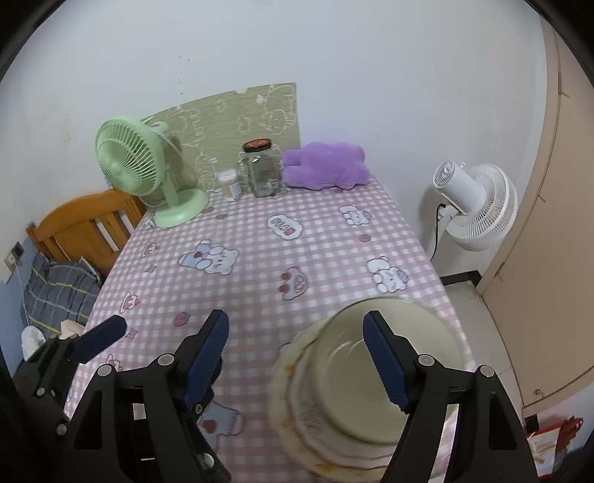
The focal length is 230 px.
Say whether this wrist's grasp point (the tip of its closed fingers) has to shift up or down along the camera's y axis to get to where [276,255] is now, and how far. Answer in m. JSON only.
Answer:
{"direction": "up", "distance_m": 0.035}

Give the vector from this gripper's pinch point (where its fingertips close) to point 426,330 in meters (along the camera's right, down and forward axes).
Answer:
(0.115, 0.031, 0.042)

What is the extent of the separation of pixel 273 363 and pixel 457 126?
0.84 metres

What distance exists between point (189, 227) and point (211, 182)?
204mm

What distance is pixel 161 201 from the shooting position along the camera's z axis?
65.6cm

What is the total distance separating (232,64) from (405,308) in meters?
0.63

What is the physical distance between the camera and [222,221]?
52.2cm

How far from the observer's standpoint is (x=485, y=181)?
48.3 cm

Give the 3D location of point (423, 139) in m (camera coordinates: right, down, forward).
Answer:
(0.404, -0.362, 0.572)

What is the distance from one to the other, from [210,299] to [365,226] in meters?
0.34

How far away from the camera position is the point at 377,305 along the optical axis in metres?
0.19

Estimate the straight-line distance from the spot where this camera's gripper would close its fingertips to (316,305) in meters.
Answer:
0.22

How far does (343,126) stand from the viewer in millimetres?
554

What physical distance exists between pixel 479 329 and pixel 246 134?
1414mm

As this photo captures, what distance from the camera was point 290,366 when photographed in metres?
0.23

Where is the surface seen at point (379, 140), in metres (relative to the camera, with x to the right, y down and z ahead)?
(0.248, -0.335, 0.584)

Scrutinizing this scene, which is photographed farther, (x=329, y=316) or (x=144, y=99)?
(x=144, y=99)

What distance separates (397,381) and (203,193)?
65.3 cm

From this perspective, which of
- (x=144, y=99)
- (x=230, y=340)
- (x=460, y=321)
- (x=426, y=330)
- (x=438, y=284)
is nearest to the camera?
(x=426, y=330)

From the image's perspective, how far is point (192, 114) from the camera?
0.49m

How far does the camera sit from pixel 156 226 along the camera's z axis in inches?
21.60

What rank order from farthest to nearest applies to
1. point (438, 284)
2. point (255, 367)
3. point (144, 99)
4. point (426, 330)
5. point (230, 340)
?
point (144, 99), point (438, 284), point (230, 340), point (255, 367), point (426, 330)

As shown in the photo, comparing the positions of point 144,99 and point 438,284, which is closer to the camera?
point 438,284

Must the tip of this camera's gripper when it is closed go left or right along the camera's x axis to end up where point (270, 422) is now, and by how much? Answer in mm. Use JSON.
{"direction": "left", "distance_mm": 31}

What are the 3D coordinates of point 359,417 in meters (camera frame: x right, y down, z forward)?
(0.044, 0.110, 0.122)

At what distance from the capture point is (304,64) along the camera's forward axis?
0.43 m

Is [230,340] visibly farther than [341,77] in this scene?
No
